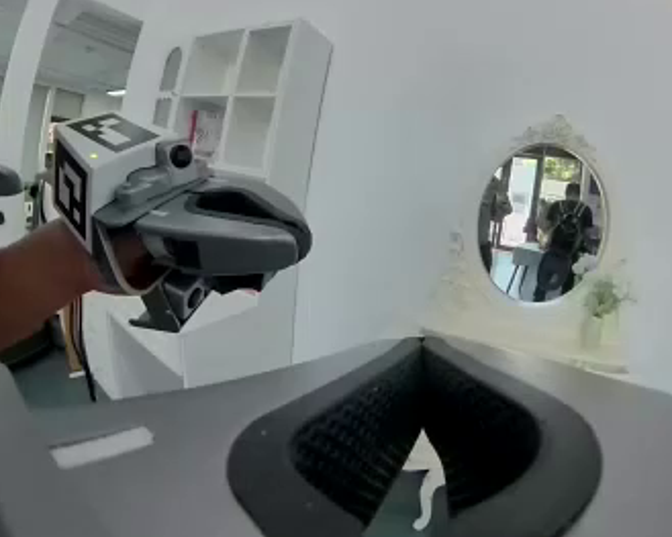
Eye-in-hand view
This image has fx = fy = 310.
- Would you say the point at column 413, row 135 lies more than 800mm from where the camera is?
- yes
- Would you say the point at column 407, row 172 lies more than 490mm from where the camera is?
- yes
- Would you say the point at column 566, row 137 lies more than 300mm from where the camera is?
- yes
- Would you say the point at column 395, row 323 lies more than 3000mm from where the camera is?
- no
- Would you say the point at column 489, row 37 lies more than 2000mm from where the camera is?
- no
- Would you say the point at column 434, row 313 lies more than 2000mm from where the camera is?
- no
